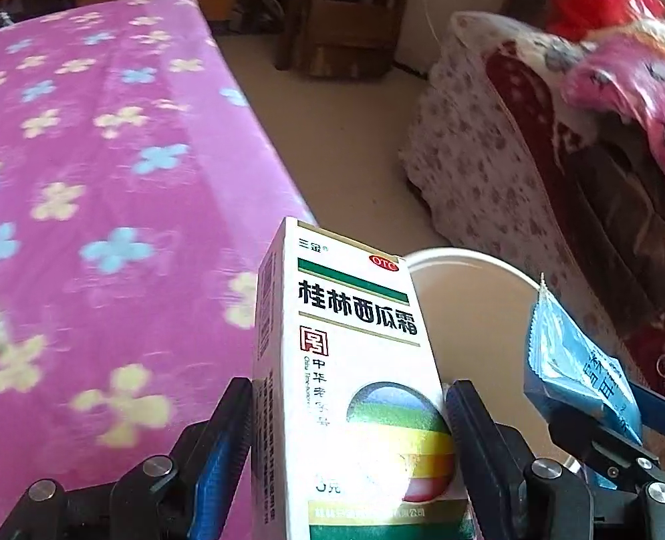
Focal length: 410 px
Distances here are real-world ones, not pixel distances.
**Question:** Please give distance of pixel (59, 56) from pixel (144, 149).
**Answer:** 25.5 cm

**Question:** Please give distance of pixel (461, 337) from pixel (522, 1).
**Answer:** 137.0 cm

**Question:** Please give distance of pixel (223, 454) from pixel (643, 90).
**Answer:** 62.6 cm

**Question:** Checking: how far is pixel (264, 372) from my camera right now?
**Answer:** 10.6 cm

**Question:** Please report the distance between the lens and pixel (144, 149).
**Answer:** 28.7 cm

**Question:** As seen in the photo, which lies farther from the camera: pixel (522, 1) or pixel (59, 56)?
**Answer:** pixel (522, 1)

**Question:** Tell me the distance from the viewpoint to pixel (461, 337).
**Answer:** 49.6 cm

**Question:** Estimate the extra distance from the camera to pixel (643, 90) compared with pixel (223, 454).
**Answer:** 32.2 cm

